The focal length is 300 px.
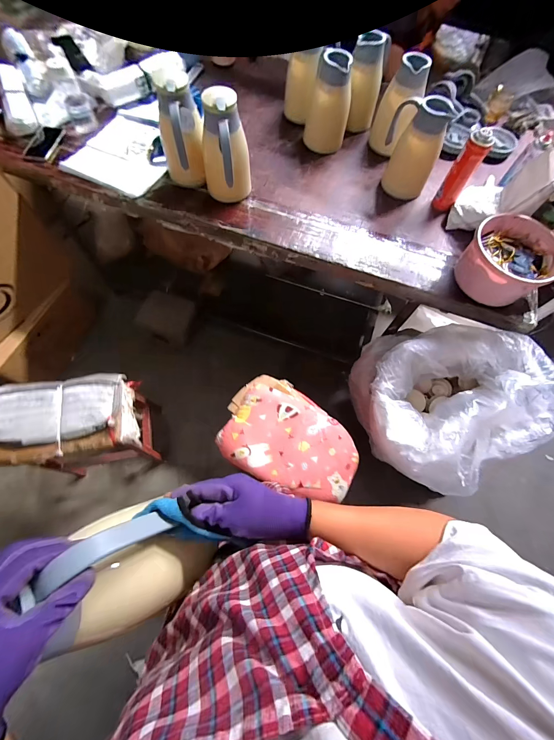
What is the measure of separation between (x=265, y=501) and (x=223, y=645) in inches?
5.51

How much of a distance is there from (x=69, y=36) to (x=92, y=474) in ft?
5.57

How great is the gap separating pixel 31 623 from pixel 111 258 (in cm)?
174.7

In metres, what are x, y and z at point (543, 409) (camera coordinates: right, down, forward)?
(0.718, 0.107, 0.802)

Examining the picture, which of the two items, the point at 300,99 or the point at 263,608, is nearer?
the point at 263,608

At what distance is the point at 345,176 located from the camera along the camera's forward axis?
1.05 meters

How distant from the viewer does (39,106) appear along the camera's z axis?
3.524ft

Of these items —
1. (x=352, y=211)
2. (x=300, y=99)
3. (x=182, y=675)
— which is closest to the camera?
(x=182, y=675)

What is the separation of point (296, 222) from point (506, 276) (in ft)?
1.98

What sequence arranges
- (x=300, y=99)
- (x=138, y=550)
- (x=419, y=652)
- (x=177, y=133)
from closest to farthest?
(x=419, y=652) < (x=138, y=550) < (x=177, y=133) < (x=300, y=99)

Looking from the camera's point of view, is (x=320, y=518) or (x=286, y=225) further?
(x=286, y=225)

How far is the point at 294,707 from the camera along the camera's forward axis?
0.574 feet

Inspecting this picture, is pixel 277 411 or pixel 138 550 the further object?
pixel 277 411

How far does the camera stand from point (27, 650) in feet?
0.79

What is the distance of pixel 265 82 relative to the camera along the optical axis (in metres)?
1.17

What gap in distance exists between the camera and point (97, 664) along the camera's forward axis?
1.16 m

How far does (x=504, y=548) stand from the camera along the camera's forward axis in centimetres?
29.2

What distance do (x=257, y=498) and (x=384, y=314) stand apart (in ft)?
4.60

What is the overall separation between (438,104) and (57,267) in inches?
58.91

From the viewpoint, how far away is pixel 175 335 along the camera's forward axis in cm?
145.0

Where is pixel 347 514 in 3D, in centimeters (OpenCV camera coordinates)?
(9.0, 18.3, 37.9)

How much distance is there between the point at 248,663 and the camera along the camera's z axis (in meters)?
0.21

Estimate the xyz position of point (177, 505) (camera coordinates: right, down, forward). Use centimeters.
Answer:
(-11.6, 15.7, 34.6)
